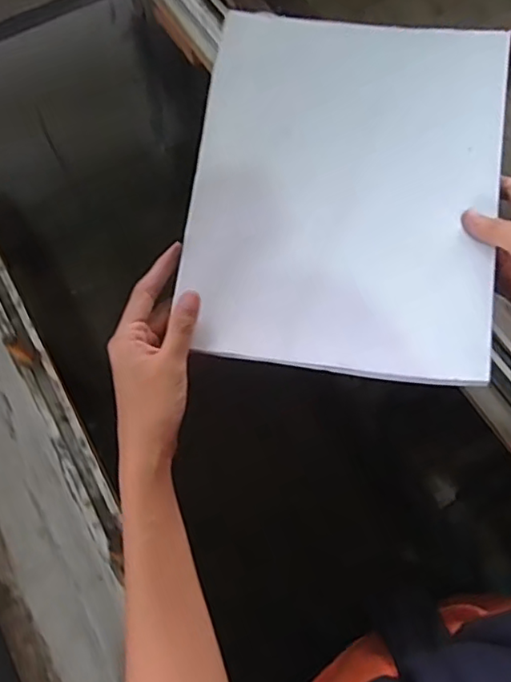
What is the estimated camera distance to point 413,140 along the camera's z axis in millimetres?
415

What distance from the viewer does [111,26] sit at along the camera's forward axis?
1.150 meters

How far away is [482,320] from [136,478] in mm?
247

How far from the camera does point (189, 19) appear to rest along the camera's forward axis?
706 millimetres

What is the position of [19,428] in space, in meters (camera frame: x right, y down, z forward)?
(-0.235, 0.087, 0.581)

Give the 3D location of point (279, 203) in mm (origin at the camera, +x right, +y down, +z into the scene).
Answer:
(18, -100, 415)

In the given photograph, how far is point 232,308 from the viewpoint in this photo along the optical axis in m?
0.400

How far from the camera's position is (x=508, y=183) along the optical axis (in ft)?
1.329

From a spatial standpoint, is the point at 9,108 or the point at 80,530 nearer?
the point at 80,530

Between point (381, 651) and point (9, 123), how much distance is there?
1.193 metres

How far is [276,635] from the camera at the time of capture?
61.8cm

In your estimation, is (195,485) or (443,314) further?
(195,485)

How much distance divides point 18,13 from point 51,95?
16.4cm

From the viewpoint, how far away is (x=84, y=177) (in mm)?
1340

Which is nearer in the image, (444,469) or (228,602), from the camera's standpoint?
(228,602)

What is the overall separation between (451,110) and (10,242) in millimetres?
1177

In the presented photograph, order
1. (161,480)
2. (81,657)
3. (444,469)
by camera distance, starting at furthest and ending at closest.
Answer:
(444,469), (81,657), (161,480)

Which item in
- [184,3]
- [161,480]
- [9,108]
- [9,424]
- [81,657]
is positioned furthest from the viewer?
[9,108]

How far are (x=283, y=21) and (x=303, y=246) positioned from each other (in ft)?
0.581

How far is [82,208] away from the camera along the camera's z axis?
1.379 metres

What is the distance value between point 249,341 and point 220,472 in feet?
0.948

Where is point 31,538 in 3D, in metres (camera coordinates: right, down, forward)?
(-0.208, 0.183, 0.543)

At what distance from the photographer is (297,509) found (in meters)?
0.662
